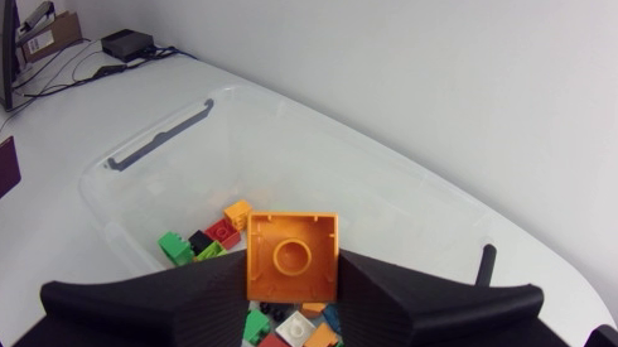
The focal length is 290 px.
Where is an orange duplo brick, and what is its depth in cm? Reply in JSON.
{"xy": [291, 255], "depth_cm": 9.3}
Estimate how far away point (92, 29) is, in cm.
123.2
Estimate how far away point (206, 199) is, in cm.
32.1
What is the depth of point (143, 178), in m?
0.235
